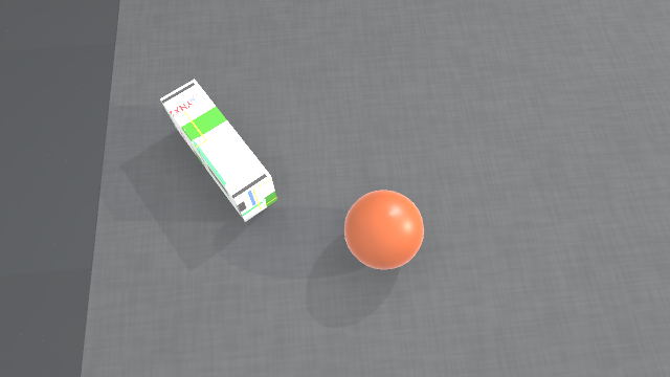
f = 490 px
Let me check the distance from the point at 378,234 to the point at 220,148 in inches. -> 6.1in
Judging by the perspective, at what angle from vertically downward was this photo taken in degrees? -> 24°
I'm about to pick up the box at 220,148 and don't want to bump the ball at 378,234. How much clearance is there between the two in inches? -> 2.7in
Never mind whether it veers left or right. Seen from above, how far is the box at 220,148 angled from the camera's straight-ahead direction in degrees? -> 39°
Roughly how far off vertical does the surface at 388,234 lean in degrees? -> 65°
